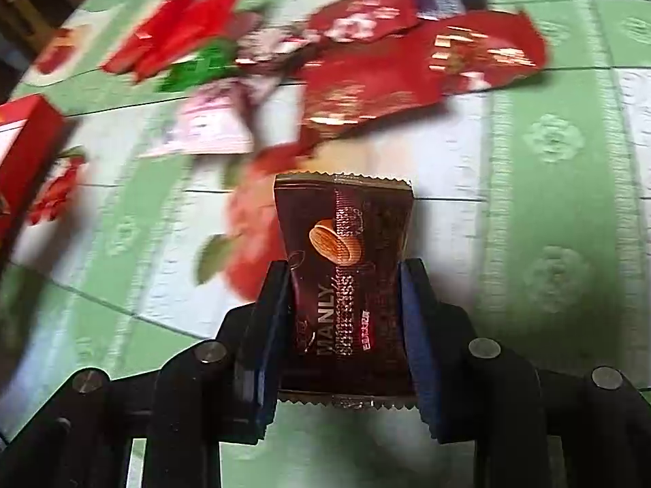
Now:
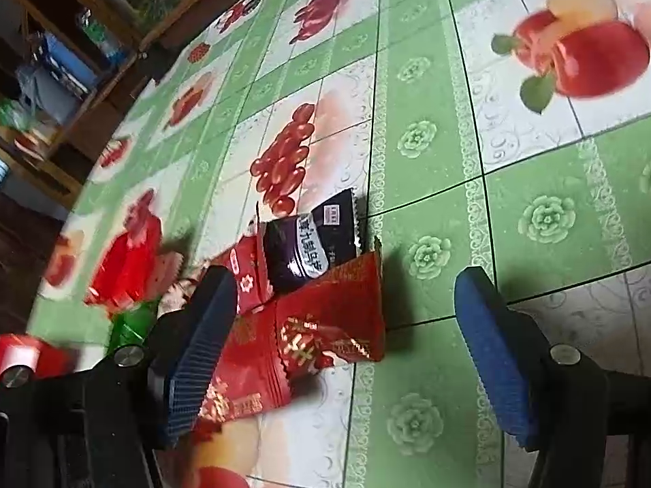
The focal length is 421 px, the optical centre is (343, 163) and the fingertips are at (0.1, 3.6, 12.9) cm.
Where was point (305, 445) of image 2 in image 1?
[437, 157]
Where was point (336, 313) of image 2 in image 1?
[500, 30]
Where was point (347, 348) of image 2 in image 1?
[510, 57]
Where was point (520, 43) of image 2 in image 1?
out of view
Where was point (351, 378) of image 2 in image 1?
[487, 104]
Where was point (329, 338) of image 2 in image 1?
[492, 48]
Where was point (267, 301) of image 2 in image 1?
[411, 27]
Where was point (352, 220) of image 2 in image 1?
out of view
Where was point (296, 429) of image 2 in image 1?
[424, 145]
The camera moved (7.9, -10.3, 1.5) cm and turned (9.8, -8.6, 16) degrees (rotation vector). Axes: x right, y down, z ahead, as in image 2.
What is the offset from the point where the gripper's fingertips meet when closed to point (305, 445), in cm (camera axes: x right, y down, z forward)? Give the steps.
In image 1: (437, 157)
Lens distortion: too large to triangulate
Depth by eye ≈ 14.3 cm
Right of the camera ≈ -1.5 cm
Down from the camera ≈ 11.5 cm
Offset = (right, down, depth) − fingertips = (-1.5, 11.5, 14.3) − (0.1, 3.6, 12.9) = (-1.6, 7.9, 1.4) cm
Between the fingers? no
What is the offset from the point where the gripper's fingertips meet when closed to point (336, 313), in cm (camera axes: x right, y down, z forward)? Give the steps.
In image 1: (500, 30)
Lens distortion: too large to triangulate
Depth by eye ≈ 14.6 cm
Right of the camera ≈ -0.3 cm
Down from the camera ≈ 5.5 cm
Offset = (right, down, depth) − fingertips = (-0.3, 5.5, 14.6) − (0.1, 3.6, 12.9) = (-0.4, 1.9, 1.7) cm
Between the fingers? no
